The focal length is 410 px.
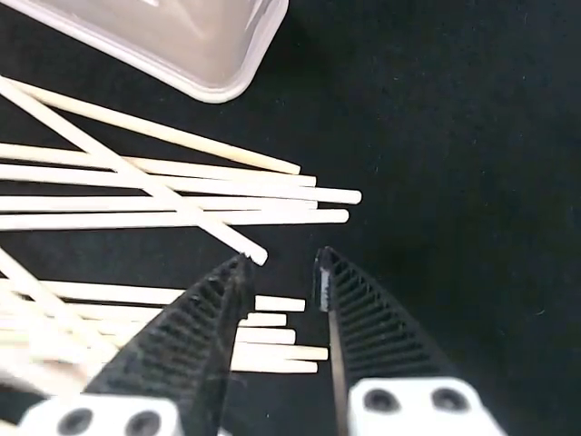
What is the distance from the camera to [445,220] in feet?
0.623

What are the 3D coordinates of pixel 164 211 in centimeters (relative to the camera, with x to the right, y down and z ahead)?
(-5.1, -0.1, 17.4)

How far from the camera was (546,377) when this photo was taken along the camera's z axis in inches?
7.44

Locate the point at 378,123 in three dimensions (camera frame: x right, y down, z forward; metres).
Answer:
(0.043, -0.041, 0.192)

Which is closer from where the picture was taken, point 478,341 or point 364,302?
point 364,302

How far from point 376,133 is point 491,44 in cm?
7.5

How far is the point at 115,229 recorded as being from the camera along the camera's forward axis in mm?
172

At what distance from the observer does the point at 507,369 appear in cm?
18.7

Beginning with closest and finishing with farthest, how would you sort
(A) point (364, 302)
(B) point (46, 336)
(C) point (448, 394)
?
(C) point (448, 394), (A) point (364, 302), (B) point (46, 336)

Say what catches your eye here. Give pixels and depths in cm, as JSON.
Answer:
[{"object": "black table", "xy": [454, 136], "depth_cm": 19.5}, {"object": "basket", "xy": [209, 45], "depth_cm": 14.6}]

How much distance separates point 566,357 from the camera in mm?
191

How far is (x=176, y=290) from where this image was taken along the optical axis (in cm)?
17.2

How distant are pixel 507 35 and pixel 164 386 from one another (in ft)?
0.714

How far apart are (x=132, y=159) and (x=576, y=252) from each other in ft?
0.684

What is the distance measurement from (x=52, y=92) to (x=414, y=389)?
0.179 meters

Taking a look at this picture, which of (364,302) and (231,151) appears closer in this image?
(364,302)

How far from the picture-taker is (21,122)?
0.172 metres

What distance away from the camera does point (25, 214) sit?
16.8 cm
